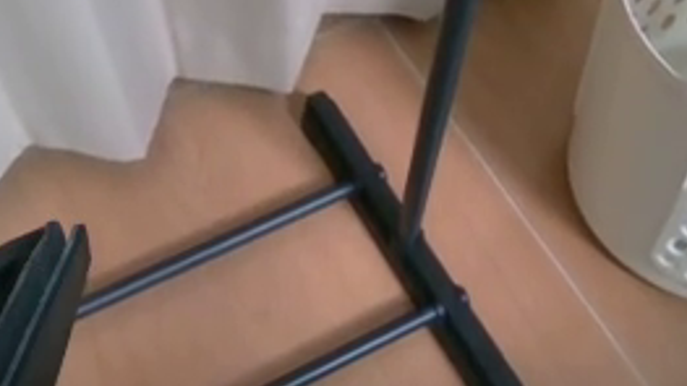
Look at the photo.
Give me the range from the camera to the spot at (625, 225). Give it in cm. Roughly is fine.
83 cm
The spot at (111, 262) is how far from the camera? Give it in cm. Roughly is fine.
88 cm
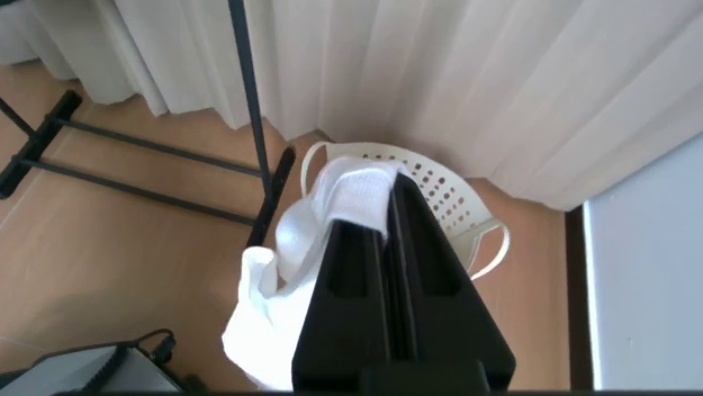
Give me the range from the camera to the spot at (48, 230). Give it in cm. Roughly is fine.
104 cm
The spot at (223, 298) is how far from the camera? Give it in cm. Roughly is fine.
101 cm
